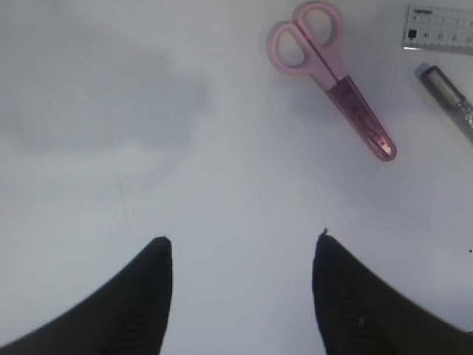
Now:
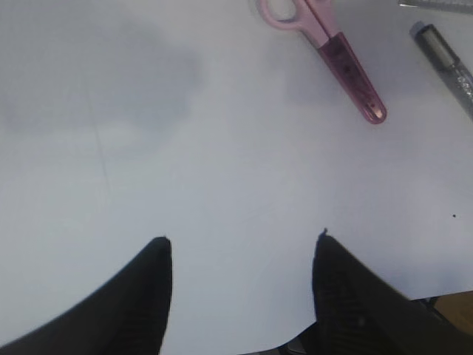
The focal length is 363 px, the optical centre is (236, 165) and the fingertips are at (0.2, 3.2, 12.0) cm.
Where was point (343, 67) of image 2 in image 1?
[351, 108]
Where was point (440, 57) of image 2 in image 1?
[445, 96]
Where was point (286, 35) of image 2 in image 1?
[295, 79]
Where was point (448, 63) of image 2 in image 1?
[455, 101]
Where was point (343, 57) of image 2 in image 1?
[351, 98]
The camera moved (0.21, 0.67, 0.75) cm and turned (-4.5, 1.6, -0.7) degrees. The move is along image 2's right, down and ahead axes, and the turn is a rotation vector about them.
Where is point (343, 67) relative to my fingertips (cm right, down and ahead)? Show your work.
In image 1: (351, 108)
Lens distortion: small
Without the rotation = (351, 108) rotated by (4.5, -1.6, 0.7) degrees = (342, 80)
Parallax in y = 80 − 67 = 13 px
Pixels from centre = 80 − 165 = -85 px
Depth = (focal length × move down − pixels from centre × move ahead) ÷ parallax = (363 × 0.67 − (-85) × 0.75) ÷ 13 = (243.21 − (-63.75)) ÷ 13 = 306.96 ÷ 13 = 23.6 cm
Right of the camera = (x − centre x) × depth ÷ focal length = (343 − 236) × 23.6 ÷ 363 = 7.0 cm
Down from the camera = (y − centre y) × depth ÷ focal length = (67 − 165) × 23.6 ÷ 363 = -6.4 cm
Offset = (right, down, depth) − fingertips = (7.0, -6.4, 23.6) − (0.2, 3.2, 12.0) = (6.8, -9.6, 11.6) cm
Between the fingers? no
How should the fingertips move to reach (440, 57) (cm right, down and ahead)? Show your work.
In image 1: (445, 96)
Lens distortion: small
Without the rotation = (445, 96) rotated by (4.5, -1.6, 0.7) degrees = (436, 70)
Parallax in y = 70 − 57 = 13 px
Pixels from centre = 70 − 165 = -95 px
Depth = (focal length × move down − pixels from centre × move ahead) ÷ parallax = (363 × 0.67 − (-95) × 0.75) ÷ 13 = (243.21 − (-71.25)) ÷ 13 = 314.46 ÷ 13 = 24.2 cm
Right of the camera ≈ 13.4 cm
Down from the camera ≈ -7.1 cm
Offset = (right, down, depth) − fingertips = (13.4, -7.1, 24.2) − (0.2, 3.2, 12.0) = (13.2, -10.3, 12.2) cm
Between the fingers? no
